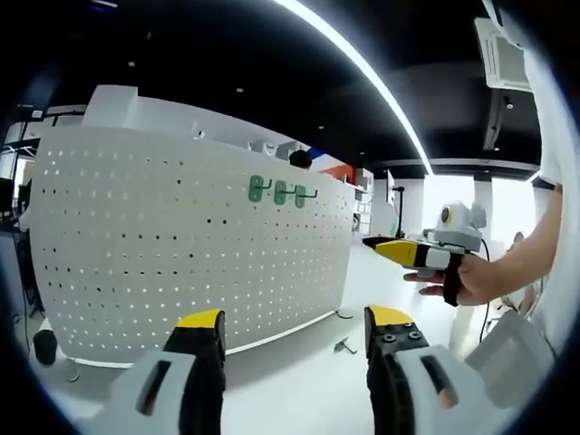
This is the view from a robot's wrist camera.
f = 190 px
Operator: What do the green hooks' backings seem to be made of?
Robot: Plastic
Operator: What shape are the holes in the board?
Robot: The holes are round.
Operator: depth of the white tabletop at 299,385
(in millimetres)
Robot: 232 mm.
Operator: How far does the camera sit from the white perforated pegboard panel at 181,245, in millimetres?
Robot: 237 mm.
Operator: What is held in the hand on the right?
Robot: A yellow-tipped gripper device
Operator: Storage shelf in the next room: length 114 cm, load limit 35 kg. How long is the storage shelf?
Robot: The storage shelf is 114 cm long.
